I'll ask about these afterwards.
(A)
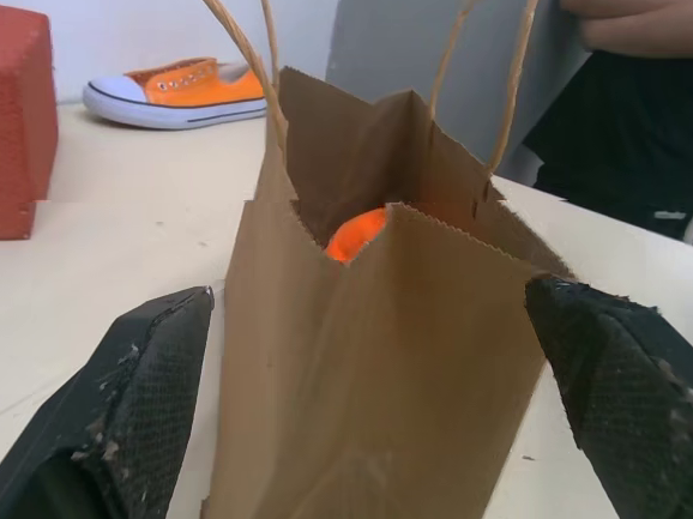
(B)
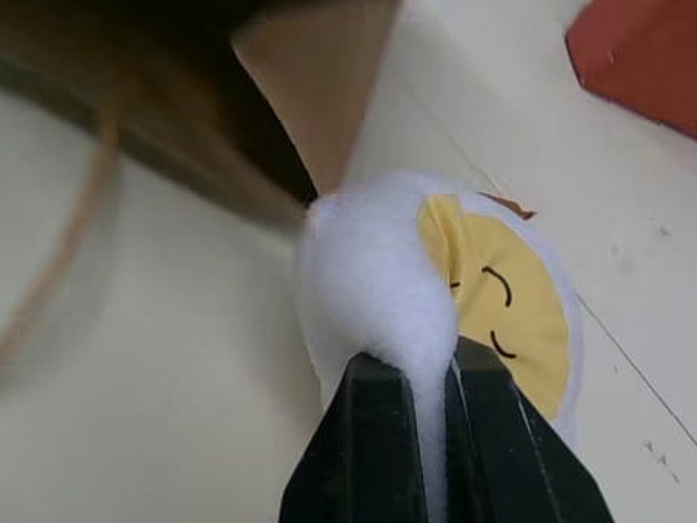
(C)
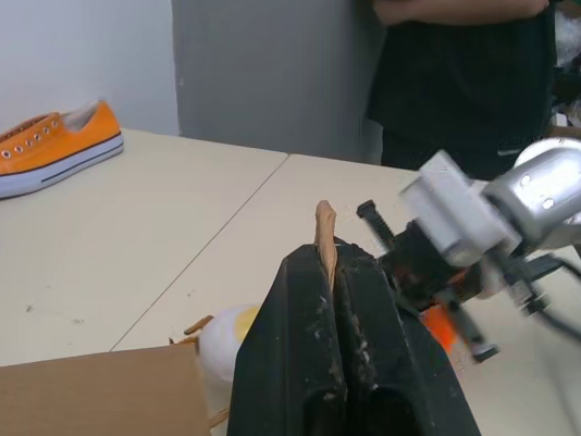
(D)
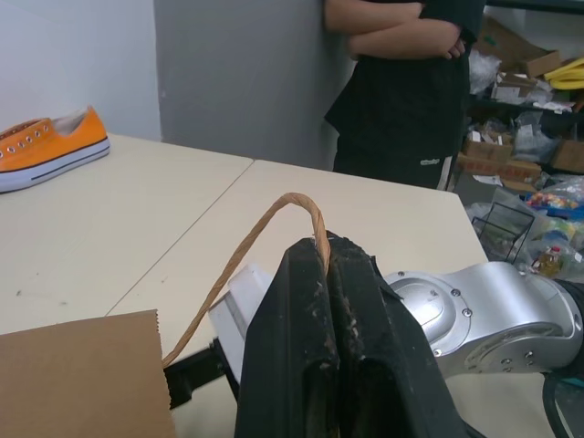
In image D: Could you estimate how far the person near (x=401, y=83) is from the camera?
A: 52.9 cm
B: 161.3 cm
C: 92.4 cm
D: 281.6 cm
C
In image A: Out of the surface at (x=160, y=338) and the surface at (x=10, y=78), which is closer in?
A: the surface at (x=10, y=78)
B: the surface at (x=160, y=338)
B
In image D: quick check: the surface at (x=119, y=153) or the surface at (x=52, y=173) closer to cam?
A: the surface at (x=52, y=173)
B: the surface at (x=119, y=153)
A
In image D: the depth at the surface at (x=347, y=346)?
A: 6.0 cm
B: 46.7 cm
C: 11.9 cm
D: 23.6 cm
A
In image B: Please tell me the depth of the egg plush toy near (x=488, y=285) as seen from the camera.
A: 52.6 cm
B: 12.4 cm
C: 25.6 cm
B
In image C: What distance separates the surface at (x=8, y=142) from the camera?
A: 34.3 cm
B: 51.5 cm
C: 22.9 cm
B
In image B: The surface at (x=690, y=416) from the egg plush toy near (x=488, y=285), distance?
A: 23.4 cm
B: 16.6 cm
B
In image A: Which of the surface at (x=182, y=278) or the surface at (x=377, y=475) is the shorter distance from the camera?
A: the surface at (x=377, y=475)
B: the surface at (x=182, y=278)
A
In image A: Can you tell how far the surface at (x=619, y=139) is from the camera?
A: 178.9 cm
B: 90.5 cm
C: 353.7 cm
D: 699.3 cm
B
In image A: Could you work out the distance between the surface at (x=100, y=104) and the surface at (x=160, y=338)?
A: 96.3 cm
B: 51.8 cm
B
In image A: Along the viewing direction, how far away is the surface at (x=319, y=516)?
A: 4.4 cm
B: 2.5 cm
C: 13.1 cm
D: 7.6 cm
C
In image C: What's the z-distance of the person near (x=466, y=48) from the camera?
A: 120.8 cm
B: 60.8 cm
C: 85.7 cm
C
